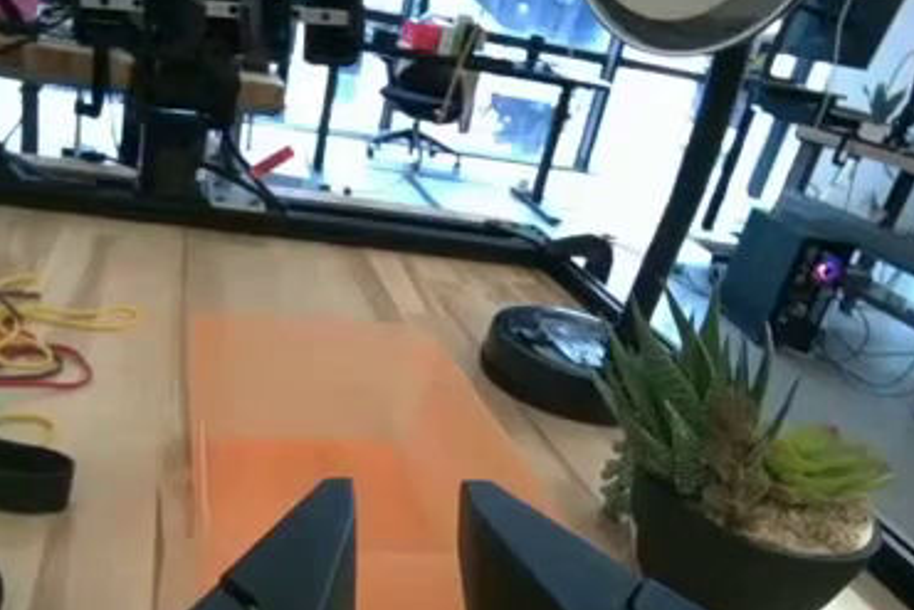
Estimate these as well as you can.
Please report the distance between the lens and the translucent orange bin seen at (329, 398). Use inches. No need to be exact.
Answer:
Around 17 in.
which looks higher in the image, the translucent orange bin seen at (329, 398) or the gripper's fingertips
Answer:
The translucent orange bin seen at (329, 398).
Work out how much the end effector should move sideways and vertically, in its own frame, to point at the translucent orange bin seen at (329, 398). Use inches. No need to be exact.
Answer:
Left 1 in / down 4 in.
